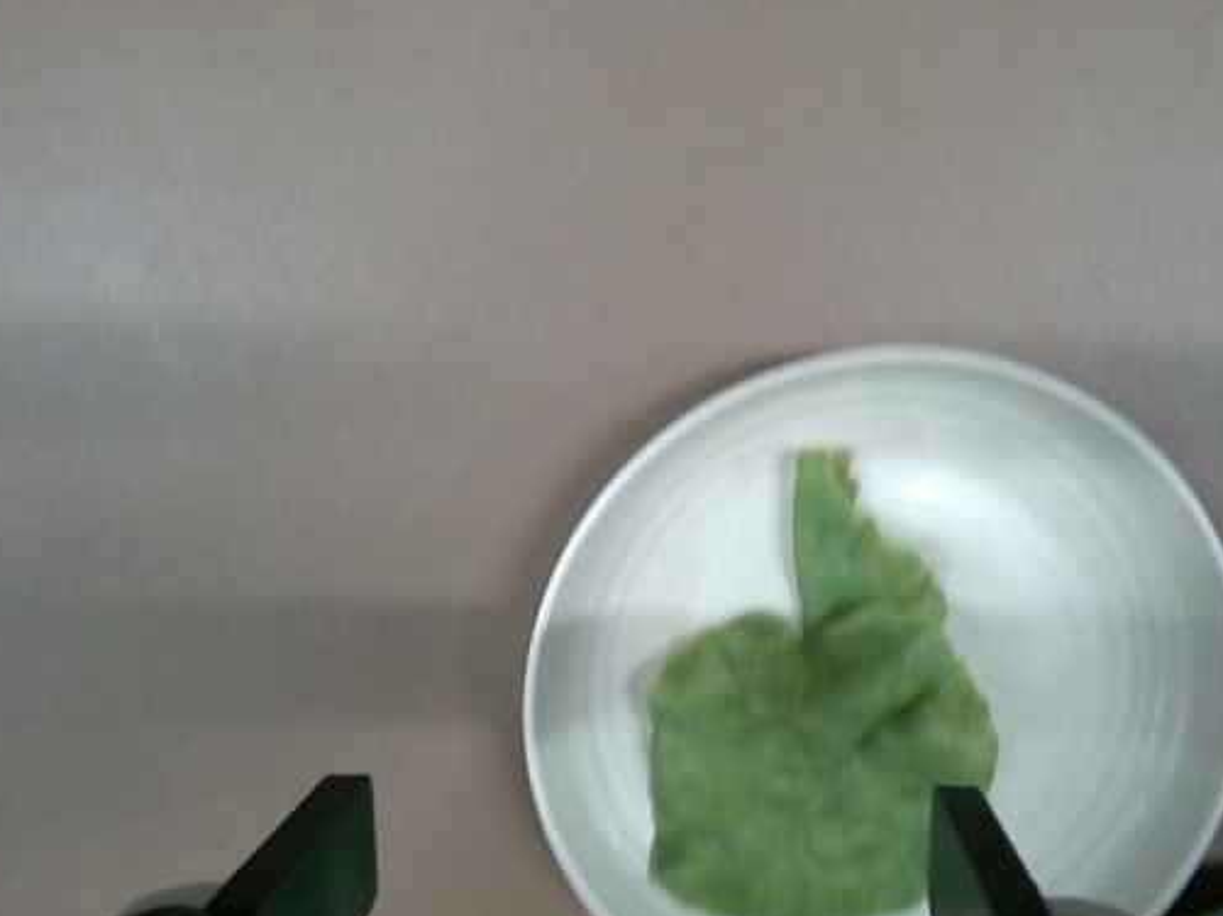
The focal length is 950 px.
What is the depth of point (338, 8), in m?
0.248
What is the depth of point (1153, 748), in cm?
27.1
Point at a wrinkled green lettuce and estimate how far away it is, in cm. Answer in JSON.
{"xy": [811, 729], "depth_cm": 26.0}
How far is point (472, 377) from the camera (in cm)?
26.3
